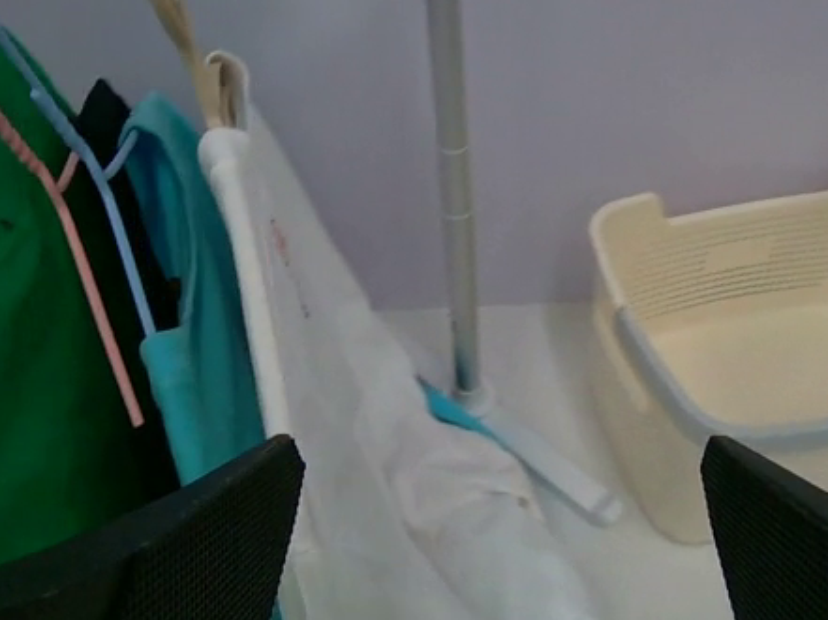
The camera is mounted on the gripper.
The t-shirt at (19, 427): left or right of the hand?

Left

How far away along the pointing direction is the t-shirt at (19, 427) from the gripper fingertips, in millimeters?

~58 millimeters

